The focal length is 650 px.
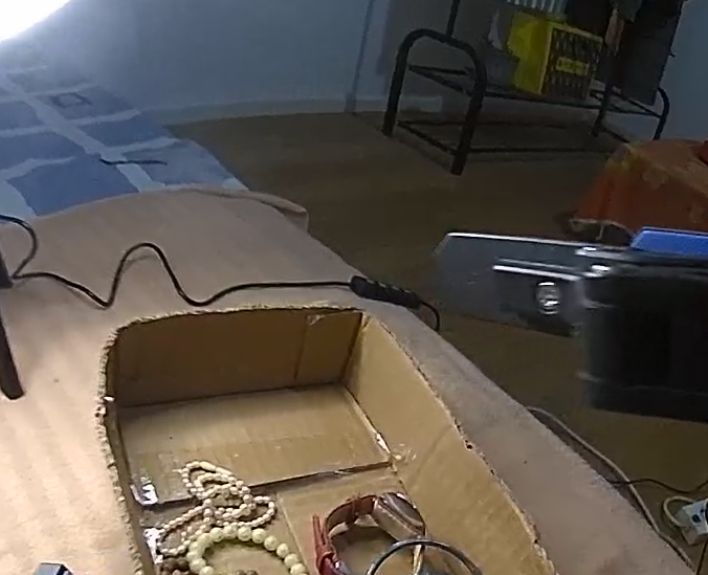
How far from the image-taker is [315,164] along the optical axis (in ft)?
5.790

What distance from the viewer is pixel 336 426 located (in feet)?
1.310

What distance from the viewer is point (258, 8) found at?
1.864 metres

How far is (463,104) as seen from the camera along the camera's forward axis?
2.588 meters

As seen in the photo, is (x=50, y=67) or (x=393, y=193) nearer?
(x=50, y=67)

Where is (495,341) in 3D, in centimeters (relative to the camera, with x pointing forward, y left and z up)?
(118.0, -26.4, -9.3)

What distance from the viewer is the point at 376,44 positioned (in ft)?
7.243

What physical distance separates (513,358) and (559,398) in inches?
4.52

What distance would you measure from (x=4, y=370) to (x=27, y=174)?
389 mm

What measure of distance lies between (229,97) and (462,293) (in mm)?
1969

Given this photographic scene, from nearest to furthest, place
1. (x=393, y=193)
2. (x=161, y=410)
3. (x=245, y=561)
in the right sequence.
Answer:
1. (x=245, y=561)
2. (x=161, y=410)
3. (x=393, y=193)

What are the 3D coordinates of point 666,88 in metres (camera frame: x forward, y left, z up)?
(2.790, -1.536, 1.017)

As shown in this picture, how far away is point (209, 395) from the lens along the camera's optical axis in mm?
397

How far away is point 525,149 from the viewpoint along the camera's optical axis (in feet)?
7.671

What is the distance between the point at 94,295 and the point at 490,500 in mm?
330

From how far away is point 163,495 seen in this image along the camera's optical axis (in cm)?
32.1

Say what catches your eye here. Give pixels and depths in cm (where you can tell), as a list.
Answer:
- small pale bead necklace (216,488)
- cream bead bracelet (252,567)
- shallow cardboard box (432,439): 35.7 cm
- red-strap watch (362,535): 33.5 cm

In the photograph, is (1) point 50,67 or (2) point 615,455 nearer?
(2) point 615,455
